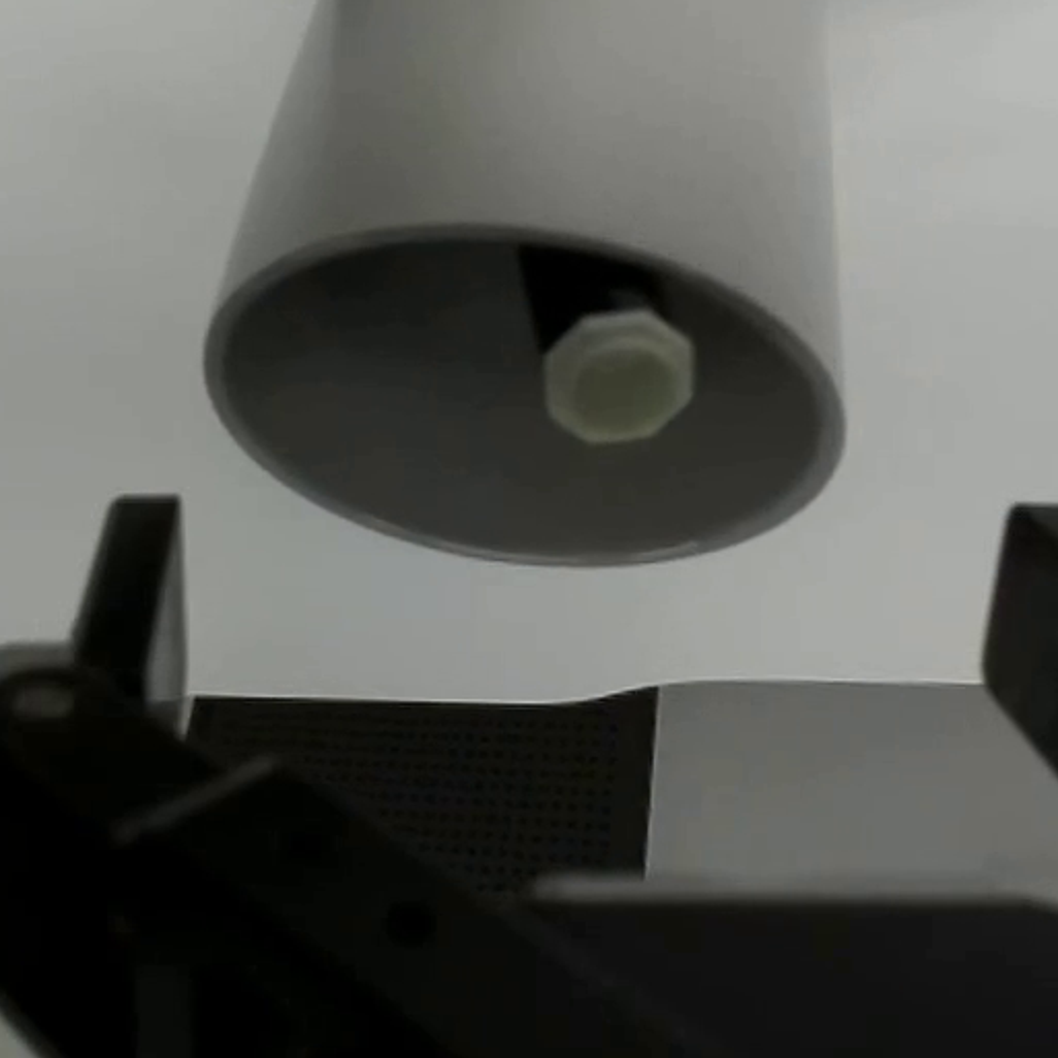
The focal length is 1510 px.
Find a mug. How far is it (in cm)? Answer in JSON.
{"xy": [584, 21], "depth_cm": 18.4}
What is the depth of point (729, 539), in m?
0.216
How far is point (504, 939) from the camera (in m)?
0.083
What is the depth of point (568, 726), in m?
0.923
